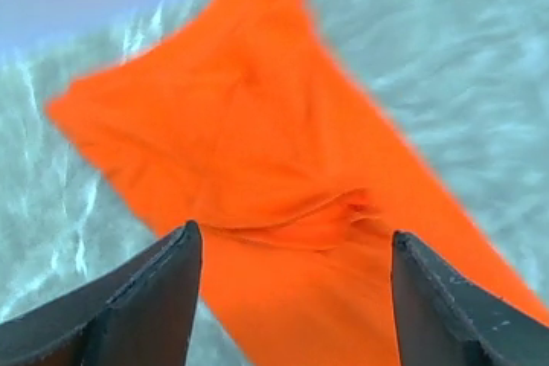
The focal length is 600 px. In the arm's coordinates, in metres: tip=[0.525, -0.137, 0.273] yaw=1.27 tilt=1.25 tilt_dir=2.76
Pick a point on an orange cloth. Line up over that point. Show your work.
Orange cloth: at (234, 128)
Going straight down, the gripper lands at: (212, 334)
Gap right in the image ≈ 0.003 m
Gap up in the image ≈ 0.142 m
Image right, in the arm's axes = (cos(yaw), sin(yaw)) = (cos(1.27), sin(1.27)) = (0.296, 0.955)
Image up, in the arm's axes = (-sin(yaw), cos(yaw)) = (-0.955, 0.296)
Move = gap right · image right + gap up · image up = 0.003 · (0.296, 0.955) + 0.142 · (-0.955, 0.296) = (-0.135, 0.045) m
Target = tip + move = (0.525, -0.137) + (-0.135, 0.045) = (0.390, -0.092) m
Length of the move = √((-0.135)² + 0.045²) = 0.142 m
Already lined up (within 0.02 m)? 0.142 ≥ 0.02, so no
